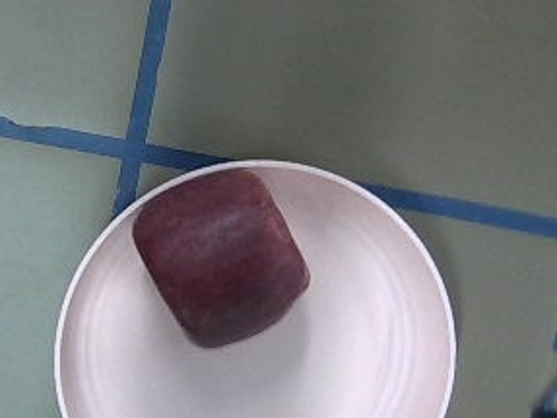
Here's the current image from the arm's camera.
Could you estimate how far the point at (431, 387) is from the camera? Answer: 47.1 cm.
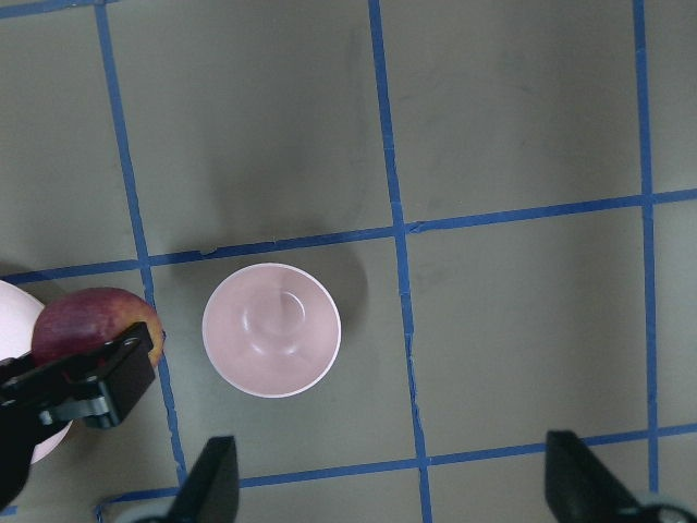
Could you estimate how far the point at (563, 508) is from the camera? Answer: 13.4 cm.
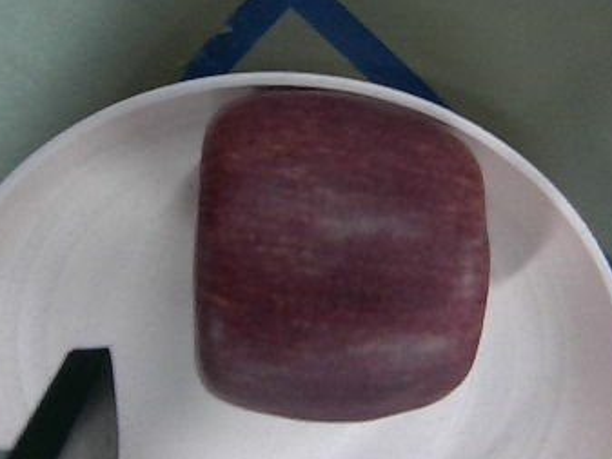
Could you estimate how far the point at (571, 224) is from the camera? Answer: 22.3 cm.
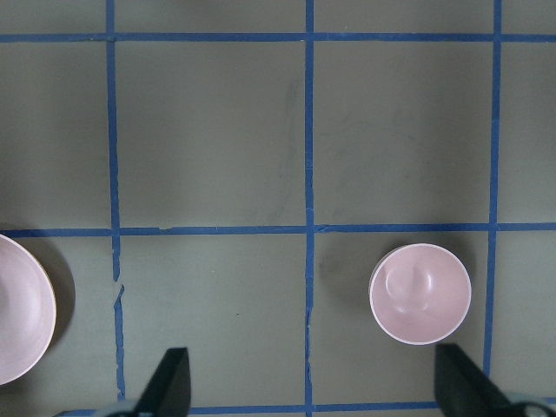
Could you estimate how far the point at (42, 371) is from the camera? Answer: 51.4 cm.
